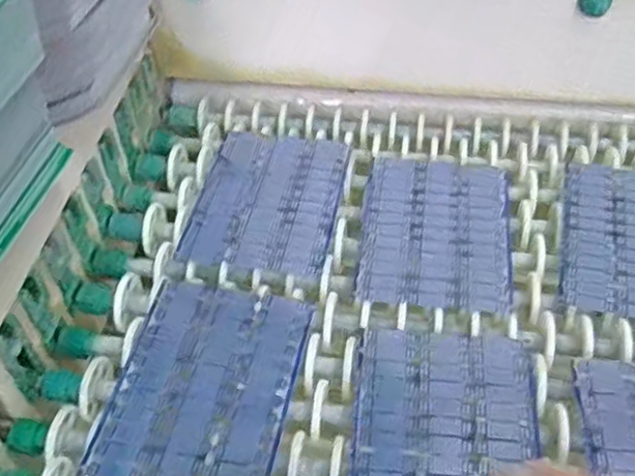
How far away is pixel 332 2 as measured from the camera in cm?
60.3

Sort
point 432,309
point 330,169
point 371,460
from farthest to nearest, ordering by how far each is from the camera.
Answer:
point 330,169 → point 432,309 → point 371,460

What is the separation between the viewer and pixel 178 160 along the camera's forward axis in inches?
23.76

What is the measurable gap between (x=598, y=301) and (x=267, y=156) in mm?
274

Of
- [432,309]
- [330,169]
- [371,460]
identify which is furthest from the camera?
[330,169]

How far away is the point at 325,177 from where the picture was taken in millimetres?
570

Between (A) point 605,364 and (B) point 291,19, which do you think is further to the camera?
(B) point 291,19

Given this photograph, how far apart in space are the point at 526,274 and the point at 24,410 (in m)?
0.347

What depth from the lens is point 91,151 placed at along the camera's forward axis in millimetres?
533

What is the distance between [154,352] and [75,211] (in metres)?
0.122

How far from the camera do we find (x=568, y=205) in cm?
54.2

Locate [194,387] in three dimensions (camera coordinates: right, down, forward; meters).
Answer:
(-0.076, 0.092, 0.449)

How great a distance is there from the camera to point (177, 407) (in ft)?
1.450

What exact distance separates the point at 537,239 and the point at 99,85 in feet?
1.062

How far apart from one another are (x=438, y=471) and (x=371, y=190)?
232 mm

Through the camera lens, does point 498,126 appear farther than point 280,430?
Yes

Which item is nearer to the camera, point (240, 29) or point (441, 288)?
point (441, 288)

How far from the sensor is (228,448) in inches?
16.55

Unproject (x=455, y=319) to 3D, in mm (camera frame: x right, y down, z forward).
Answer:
(91, 54, 480)

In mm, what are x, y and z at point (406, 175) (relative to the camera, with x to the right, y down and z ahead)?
(70, -49, 574)

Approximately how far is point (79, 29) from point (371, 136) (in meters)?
0.264

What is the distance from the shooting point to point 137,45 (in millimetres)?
531

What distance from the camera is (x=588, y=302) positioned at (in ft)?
1.609
